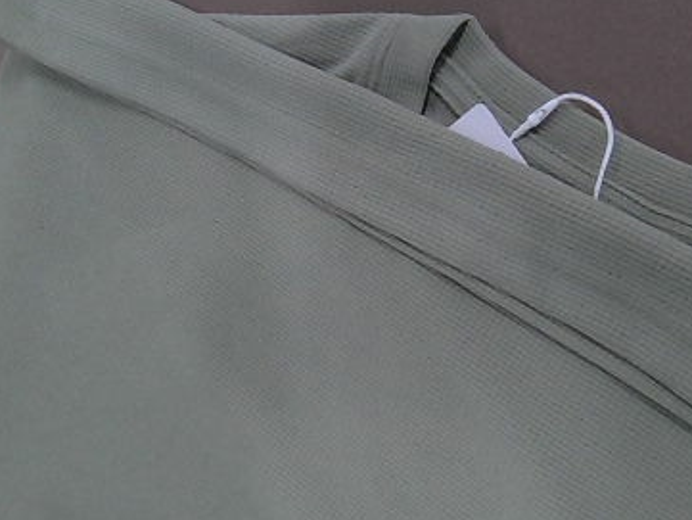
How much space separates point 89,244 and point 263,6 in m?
0.12

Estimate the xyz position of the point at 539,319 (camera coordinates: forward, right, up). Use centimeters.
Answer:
(29.4, 6.4, -2.0)

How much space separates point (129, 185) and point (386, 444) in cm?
14.9

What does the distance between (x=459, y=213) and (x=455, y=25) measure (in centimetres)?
6.4

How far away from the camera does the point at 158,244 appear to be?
35.6 centimetres

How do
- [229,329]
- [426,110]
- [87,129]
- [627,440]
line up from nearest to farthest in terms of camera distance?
[627,440]
[426,110]
[229,329]
[87,129]

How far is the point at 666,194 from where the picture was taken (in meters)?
0.28

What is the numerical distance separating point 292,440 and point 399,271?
7.6 cm

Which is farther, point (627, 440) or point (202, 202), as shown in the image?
point (202, 202)

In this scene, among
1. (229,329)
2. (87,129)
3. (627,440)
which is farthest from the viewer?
(87,129)

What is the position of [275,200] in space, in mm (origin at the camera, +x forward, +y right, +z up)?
(336, -27, 22)

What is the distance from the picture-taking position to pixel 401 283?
31.4 centimetres

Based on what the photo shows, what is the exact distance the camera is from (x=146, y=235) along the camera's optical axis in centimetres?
35.8

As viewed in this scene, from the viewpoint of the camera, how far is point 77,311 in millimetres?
371

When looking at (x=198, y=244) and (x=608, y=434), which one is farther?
(x=198, y=244)

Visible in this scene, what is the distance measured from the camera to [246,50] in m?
0.34

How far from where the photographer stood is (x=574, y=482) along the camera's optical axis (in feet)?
0.94

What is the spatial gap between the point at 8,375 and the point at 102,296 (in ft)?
0.20

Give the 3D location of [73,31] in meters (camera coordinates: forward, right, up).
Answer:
(0.373, -0.112, 0.093)

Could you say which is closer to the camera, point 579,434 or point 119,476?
point 579,434

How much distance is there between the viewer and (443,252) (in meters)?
0.31

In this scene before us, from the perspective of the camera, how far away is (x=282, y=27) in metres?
0.34

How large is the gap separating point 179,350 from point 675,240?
189 millimetres
